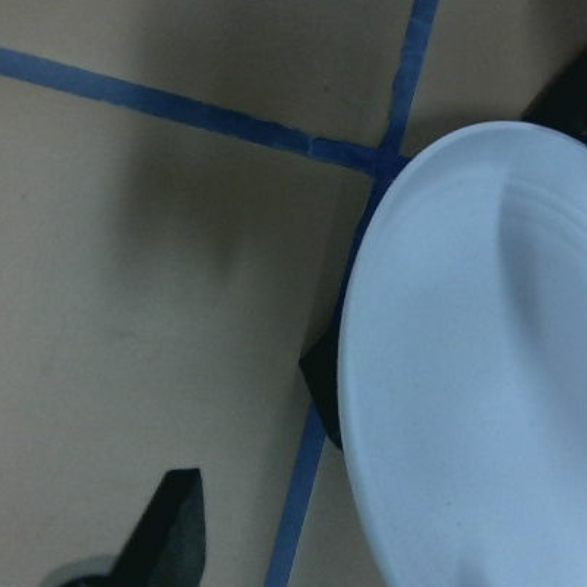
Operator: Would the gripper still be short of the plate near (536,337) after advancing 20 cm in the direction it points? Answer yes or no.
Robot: no
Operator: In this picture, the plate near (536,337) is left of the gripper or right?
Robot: Easy: right.
